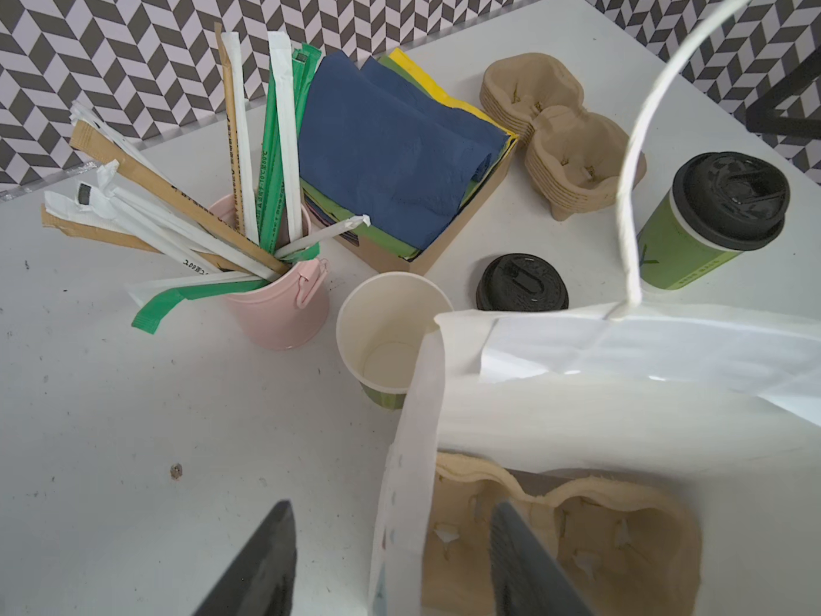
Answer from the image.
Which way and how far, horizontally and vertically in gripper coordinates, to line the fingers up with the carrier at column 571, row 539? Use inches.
Move the gripper 5.6 inches to the right and 7.8 inches down.
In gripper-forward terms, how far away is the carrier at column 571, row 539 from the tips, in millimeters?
Roughly 120 millimeters.
